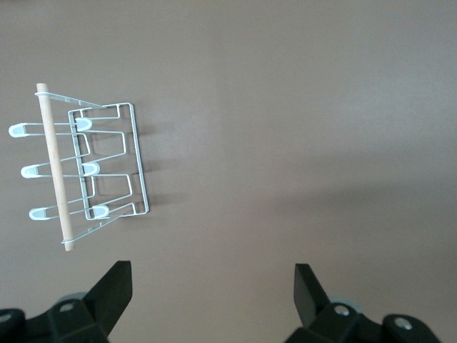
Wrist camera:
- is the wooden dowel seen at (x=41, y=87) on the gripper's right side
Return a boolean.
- false
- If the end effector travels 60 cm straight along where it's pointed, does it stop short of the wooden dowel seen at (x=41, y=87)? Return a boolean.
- false
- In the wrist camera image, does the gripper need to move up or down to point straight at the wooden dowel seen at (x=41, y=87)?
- up
